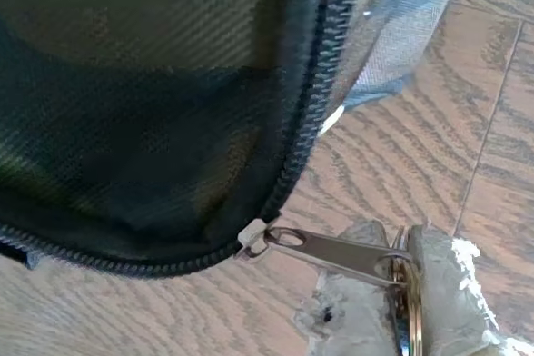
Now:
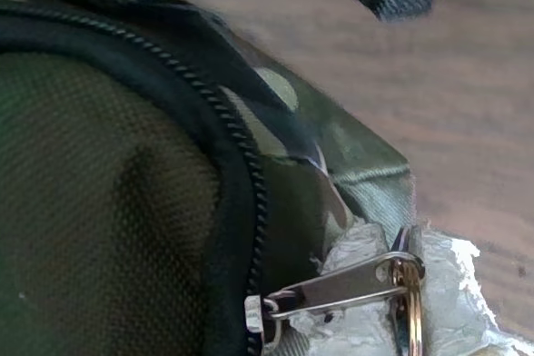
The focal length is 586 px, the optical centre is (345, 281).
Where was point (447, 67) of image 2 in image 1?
out of view
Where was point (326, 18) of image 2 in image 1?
out of view
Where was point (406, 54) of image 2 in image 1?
out of view
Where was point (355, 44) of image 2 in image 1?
out of view
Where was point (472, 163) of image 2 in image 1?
out of view
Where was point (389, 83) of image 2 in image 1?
out of view
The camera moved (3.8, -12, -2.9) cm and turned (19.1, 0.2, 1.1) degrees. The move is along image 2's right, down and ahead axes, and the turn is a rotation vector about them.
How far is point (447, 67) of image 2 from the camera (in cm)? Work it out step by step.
In image 1: out of view, so can't triangulate
Depth ≈ 24.4 cm
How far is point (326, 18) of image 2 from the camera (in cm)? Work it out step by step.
In image 1: out of view, so can't triangulate
Depth ≈ 25.9 cm
